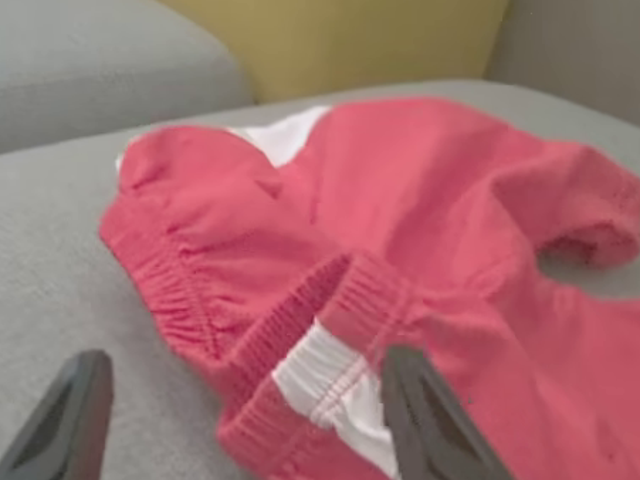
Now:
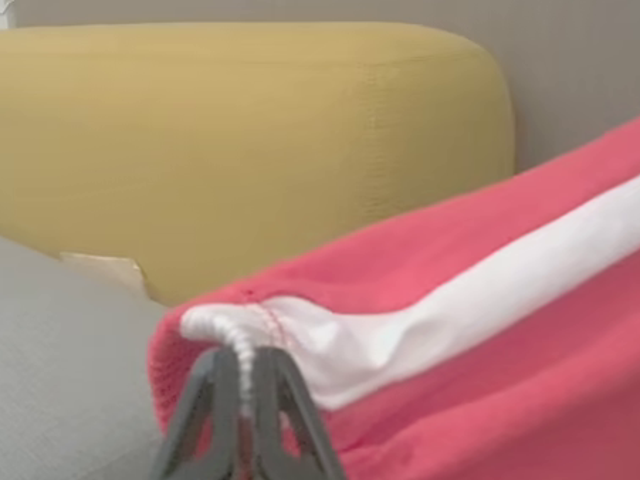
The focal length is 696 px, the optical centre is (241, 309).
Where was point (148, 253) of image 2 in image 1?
out of view
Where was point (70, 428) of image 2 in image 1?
out of view
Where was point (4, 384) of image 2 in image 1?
out of view
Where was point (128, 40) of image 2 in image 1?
out of view
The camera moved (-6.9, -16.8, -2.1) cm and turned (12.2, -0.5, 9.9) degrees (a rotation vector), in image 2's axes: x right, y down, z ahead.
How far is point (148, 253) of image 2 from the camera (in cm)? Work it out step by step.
Same point in image 1: out of view, so can't triangulate
Estimated depth ≈ 98.5 cm
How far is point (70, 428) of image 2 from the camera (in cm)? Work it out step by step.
Same point in image 1: out of view, so can't triangulate
Estimated depth ≈ 64.0 cm
